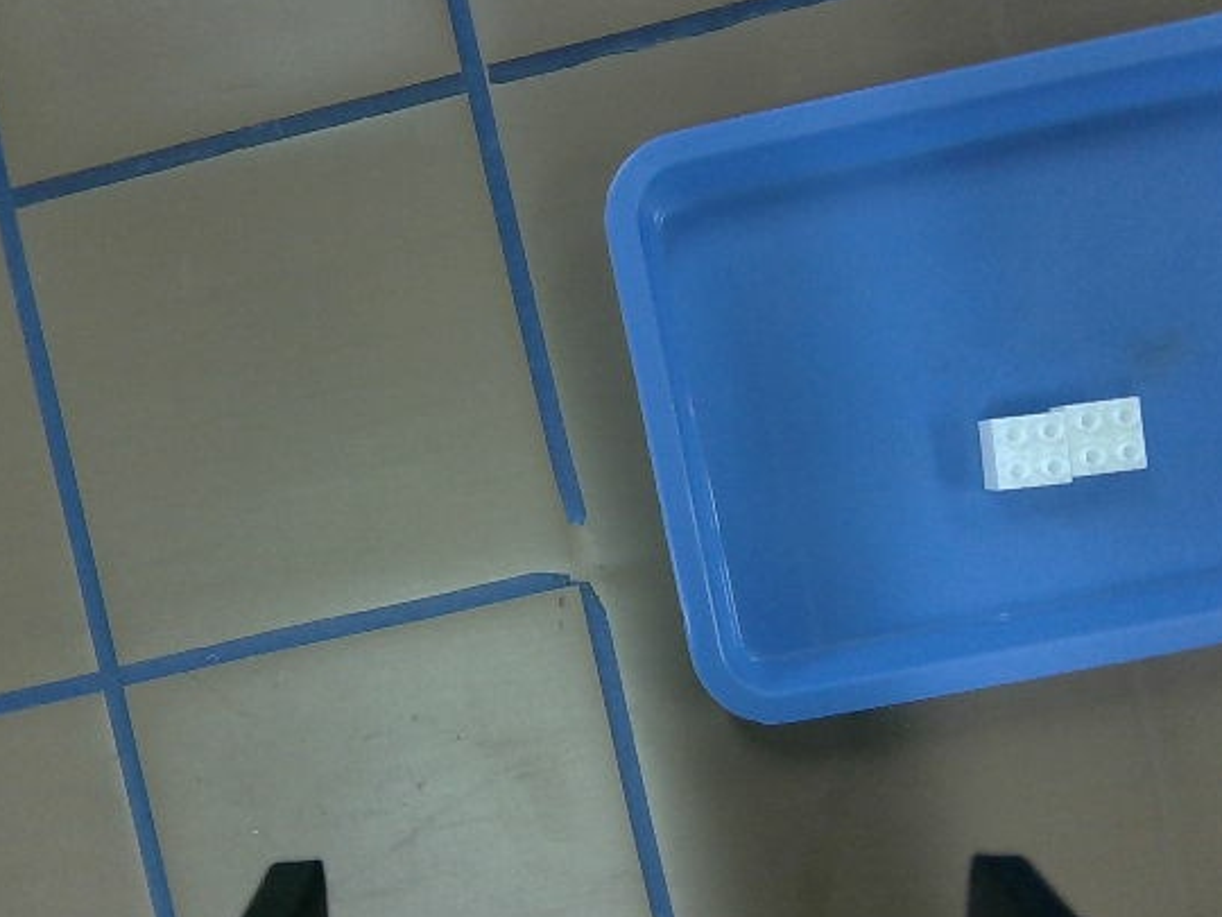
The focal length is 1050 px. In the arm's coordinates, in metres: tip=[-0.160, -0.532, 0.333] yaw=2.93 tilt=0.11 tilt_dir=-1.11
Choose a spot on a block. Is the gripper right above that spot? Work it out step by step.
Block: at (1026, 449)
Where the gripper would land: (649, 602)
Offset right in the image ≈ 0.167 m
Offset up in the image ≈ 0.070 m
Image right, in the arm's axes = (cos(yaw), sin(yaw)) = (cos(2.93), sin(2.93)) = (-0.978, 0.210)
Image up, in the arm's axes = (-sin(yaw), cos(yaw)) = (-0.210, -0.978)
Move = offset right × image right + offset up × image up = 0.167 × (-0.978, 0.210) + 0.070 × (-0.210, -0.978) = (-0.178, -0.033) m
New position = tip + move = (-0.160, -0.532) + (-0.178, -0.033) = (-0.338, -0.565) m
Distance to move = √((-0.178)² + (-0.033)²) = 0.181 m
Lined up (within 0.02 m)? 0.181 ≥ 0.02, so no
